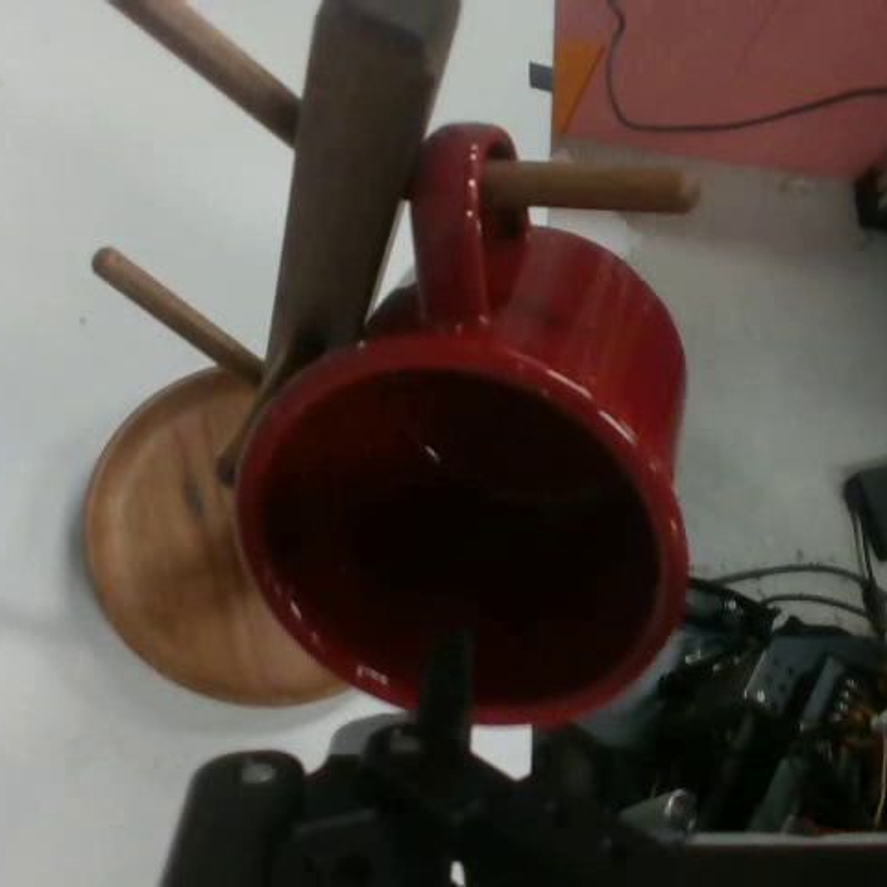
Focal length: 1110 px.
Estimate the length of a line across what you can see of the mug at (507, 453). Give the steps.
True size ≈ 12.1 cm
Opposite edges: (367, 689), (622, 263)
Size in the image = sqrt((622 - 367)^2 + (689 - 263)^2) = 496 px
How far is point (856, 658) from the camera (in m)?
0.824
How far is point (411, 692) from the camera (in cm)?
26.4
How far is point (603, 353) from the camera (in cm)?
23.9
